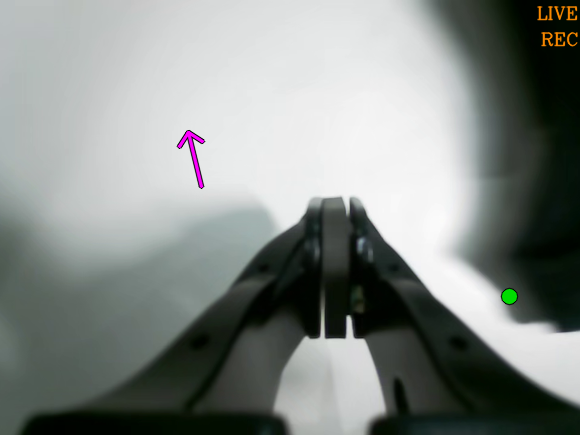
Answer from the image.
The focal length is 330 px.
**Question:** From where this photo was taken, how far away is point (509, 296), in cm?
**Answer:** Point (509, 296) sits 17.2 cm from the camera.

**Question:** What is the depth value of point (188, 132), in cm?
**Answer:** The distance from the camera to point (188, 132) is 17.3 cm.

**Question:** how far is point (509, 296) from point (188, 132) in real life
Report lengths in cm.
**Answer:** Point (509, 296) lies at a distance from point (188, 132) of about 19.6 cm.

